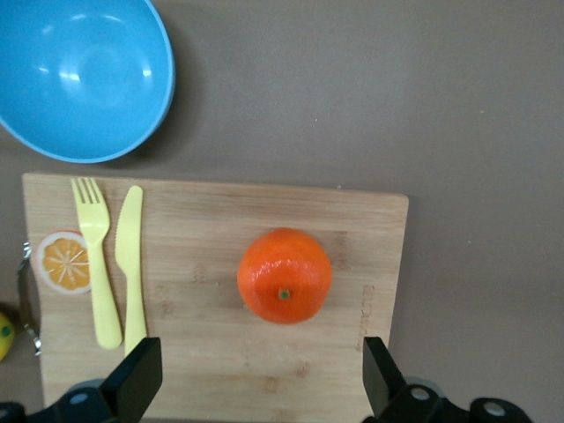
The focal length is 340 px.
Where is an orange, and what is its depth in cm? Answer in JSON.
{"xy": [285, 273], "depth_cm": 25.2}
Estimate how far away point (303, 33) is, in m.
0.279
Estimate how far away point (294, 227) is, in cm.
29.9
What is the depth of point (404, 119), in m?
0.295
